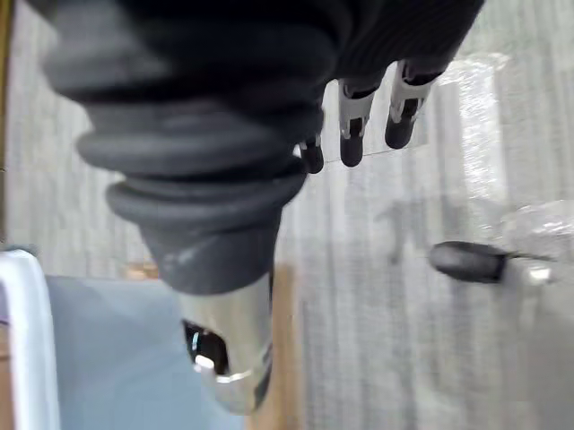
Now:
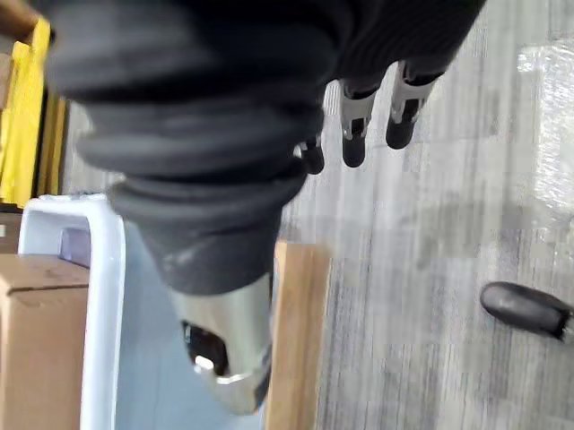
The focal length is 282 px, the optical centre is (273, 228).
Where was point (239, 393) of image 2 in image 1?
on the gripper
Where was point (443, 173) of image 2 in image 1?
[385, 183]
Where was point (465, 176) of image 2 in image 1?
[405, 184]
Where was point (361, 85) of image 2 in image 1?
on the gripper
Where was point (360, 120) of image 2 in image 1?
on the gripper
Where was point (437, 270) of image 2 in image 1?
[392, 275]
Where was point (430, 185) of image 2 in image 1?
[376, 195]
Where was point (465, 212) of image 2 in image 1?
[409, 217]
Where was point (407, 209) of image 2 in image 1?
[358, 219]
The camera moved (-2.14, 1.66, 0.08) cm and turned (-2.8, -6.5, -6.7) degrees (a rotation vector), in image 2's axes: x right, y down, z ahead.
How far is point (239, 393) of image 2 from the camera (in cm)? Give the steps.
Match in image 1: it moves with the camera, so can't triangulate
Depth ~ 7.7 cm
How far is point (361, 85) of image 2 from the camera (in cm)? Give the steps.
Match in image 1: it moves with the camera, so can't triangulate
Depth ~ 11.2 cm
